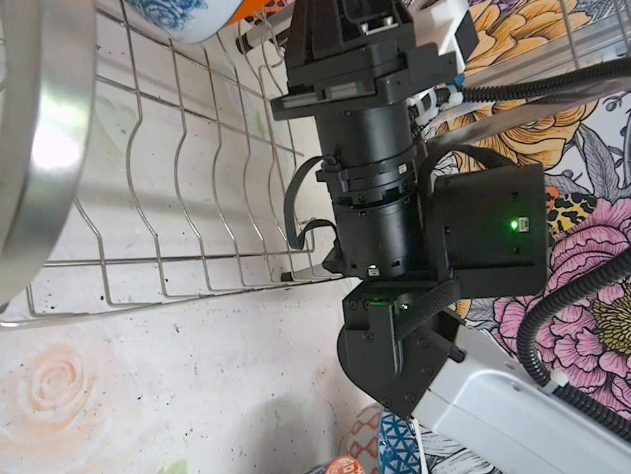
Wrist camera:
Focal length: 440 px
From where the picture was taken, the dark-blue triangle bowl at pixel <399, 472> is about 45.6 centimeters away.
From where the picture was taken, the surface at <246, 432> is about 31.7 centimeters away.
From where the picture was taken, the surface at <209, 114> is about 36.5 centimeters away.
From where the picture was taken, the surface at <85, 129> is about 8.1 centimeters away.
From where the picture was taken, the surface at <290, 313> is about 41.1 centimeters away.
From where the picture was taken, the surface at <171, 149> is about 31.3 centimeters away.
